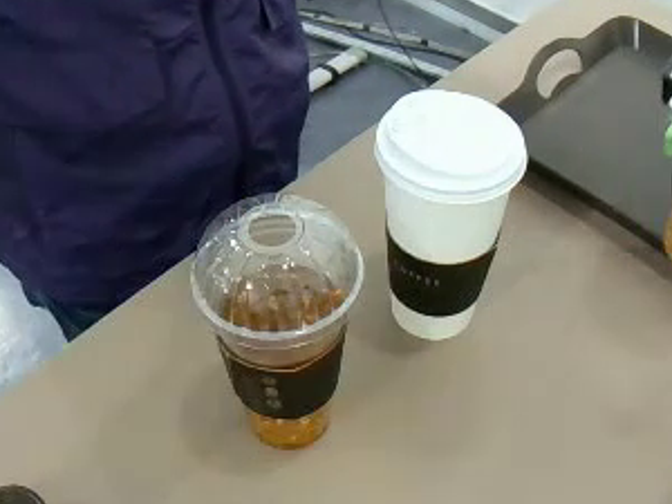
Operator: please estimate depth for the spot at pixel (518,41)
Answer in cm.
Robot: 83.3 cm
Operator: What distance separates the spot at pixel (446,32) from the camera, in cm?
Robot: 245.5 cm
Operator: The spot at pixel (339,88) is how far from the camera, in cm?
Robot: 230.8 cm
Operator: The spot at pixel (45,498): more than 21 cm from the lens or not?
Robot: yes
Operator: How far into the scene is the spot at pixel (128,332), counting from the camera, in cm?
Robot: 58.8 cm
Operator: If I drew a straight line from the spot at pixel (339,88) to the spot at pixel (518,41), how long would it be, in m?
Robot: 1.506 m
